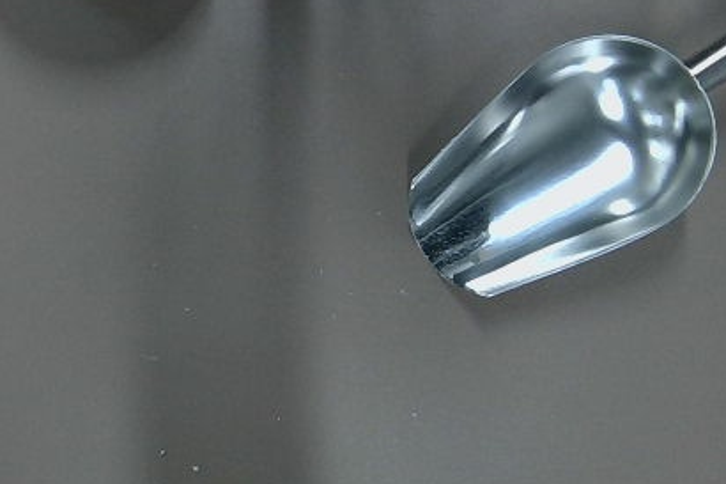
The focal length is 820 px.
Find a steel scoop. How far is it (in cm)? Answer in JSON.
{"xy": [590, 151], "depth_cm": 39.6}
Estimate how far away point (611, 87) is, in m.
0.394
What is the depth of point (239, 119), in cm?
44.7
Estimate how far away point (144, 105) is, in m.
0.454
